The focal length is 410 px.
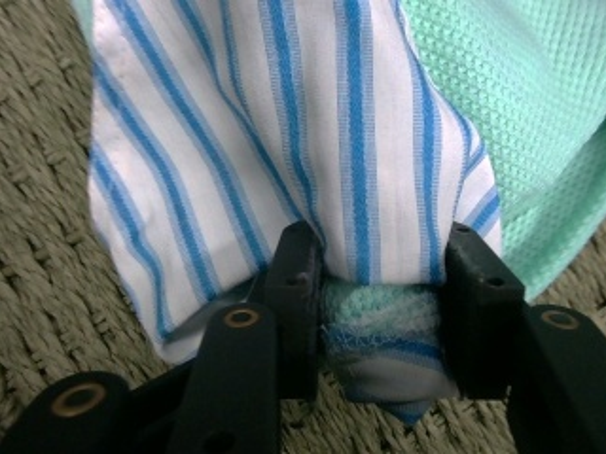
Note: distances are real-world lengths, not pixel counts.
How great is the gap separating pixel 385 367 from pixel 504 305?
2.8 centimetres

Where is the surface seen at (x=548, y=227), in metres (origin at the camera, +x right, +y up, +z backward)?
(0.065, 0.000, -0.103)

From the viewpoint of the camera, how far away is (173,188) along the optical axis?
0.100 meters

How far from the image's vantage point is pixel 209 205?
3.96 inches

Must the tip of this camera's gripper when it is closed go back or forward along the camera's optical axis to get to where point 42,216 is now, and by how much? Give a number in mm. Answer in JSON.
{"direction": "forward", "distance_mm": 20}

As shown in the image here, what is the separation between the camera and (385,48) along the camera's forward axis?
0.075m

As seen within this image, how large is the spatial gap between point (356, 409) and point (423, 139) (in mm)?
87

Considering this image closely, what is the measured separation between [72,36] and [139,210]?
0.073m

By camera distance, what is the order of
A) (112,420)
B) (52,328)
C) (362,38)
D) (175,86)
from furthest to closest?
1. (52,328)
2. (175,86)
3. (362,38)
4. (112,420)

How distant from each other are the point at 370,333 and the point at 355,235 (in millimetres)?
20

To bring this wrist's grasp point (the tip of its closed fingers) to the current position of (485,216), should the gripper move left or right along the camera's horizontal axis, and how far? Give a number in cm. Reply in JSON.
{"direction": "right", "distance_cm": 2.3}

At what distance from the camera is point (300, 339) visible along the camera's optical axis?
0.240 feet

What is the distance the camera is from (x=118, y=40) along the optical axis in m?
0.099

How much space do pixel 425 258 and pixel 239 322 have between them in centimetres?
3.8

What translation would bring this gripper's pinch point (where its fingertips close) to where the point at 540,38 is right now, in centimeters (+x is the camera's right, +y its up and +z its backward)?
(4.9, 6.2, 0.0)

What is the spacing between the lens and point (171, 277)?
101mm

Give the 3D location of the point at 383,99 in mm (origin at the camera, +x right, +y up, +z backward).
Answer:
(15, 24, -77)

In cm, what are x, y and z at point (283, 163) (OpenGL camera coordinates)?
(-0.4, 1.3, -8.8)

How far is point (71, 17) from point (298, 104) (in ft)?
0.317

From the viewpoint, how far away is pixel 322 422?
0.409ft

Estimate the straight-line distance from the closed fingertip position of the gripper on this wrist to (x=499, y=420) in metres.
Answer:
0.068

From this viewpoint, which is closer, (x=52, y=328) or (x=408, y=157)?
(x=408, y=157)

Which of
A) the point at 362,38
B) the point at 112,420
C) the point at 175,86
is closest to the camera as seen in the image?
the point at 112,420

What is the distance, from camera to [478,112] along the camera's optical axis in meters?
0.102

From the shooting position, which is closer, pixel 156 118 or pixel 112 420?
pixel 112 420

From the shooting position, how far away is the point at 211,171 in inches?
3.96
